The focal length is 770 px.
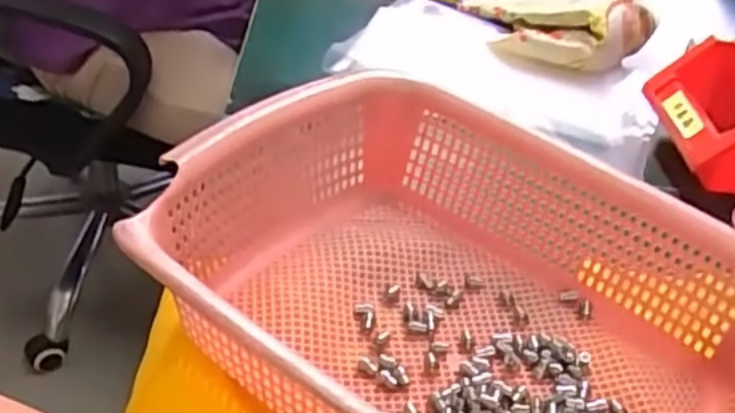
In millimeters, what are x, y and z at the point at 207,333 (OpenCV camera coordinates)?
(-70, 57, 339)

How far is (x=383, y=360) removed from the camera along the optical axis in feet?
1.236

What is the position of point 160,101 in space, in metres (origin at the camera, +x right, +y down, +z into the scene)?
(-0.270, -0.134, 1.047)

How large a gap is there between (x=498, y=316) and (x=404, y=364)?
66 mm

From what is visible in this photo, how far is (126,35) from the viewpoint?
99.1 centimetres

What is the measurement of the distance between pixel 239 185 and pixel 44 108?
785 millimetres

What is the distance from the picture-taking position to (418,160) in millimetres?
470

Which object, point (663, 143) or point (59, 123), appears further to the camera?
point (59, 123)

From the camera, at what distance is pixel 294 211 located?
445mm

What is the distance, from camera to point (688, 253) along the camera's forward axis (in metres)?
0.389

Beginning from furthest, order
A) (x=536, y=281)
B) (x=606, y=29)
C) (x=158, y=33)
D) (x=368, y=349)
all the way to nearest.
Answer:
(x=158, y=33) > (x=606, y=29) > (x=536, y=281) > (x=368, y=349)

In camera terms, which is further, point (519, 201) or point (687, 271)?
point (519, 201)

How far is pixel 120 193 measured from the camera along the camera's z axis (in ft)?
4.872

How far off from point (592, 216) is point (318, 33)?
1.981 ft

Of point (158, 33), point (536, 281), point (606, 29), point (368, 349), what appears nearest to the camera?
point (368, 349)

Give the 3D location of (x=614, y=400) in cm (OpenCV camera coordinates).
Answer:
(12.3, 9.6, 36.9)

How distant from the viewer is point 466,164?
45.4 cm

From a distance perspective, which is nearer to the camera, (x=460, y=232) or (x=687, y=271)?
(x=687, y=271)

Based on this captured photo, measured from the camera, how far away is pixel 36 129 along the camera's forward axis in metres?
1.101

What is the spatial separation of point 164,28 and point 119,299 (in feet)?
2.100

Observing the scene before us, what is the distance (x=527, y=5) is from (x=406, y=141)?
296mm

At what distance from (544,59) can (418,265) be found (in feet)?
0.990

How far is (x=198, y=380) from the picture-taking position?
359 mm
